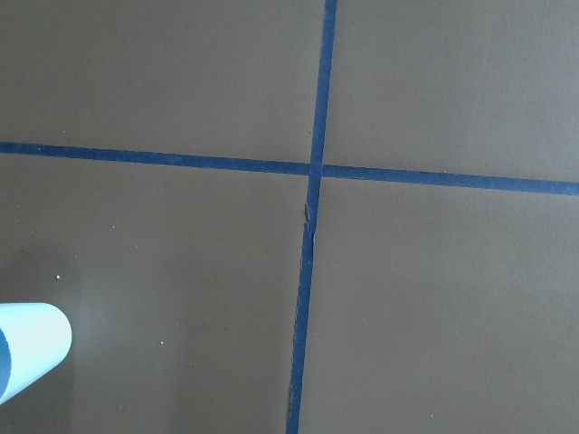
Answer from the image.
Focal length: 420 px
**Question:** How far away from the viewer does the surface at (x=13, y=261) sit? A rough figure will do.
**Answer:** Roughly 37 cm from the viewpoint.

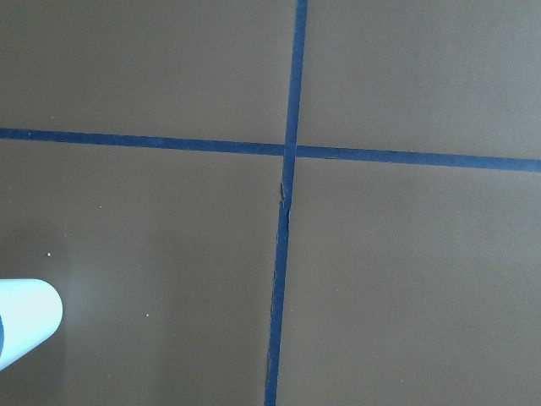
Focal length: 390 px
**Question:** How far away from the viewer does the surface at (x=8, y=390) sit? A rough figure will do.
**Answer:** Roughly 36 cm from the viewpoint.

